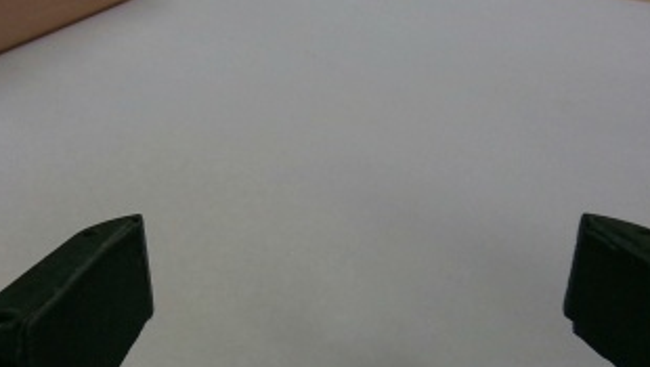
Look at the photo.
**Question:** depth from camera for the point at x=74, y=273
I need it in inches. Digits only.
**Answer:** 2.7

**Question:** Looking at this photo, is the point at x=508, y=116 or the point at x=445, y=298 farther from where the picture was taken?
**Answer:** point at x=508, y=116

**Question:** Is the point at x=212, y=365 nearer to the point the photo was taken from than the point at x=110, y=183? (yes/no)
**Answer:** yes

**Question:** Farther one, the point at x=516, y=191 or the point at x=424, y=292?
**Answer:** point at x=516, y=191

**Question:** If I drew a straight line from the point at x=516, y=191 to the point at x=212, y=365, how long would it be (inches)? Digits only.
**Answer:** 5.5

